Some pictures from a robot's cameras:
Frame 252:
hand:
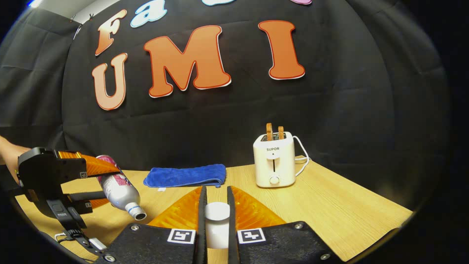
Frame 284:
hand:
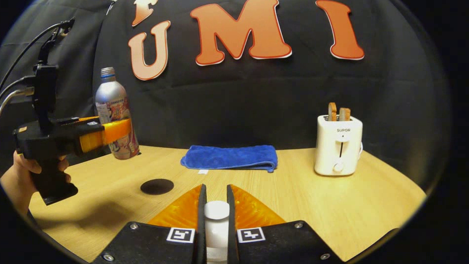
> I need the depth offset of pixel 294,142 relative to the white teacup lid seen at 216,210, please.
46.5 centimetres
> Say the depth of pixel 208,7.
45.7 centimetres
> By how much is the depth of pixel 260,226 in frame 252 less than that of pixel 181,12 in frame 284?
40.6 centimetres
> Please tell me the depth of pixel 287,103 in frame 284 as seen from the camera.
52.5 centimetres
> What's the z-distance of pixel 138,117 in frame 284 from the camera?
69.1 centimetres
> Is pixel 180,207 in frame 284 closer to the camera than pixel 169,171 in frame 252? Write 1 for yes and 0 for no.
1
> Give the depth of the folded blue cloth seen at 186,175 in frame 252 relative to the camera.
58.2 centimetres
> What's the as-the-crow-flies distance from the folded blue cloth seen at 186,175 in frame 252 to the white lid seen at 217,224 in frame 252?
53.3 centimetres
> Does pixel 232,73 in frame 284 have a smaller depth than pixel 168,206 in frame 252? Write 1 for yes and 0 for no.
0
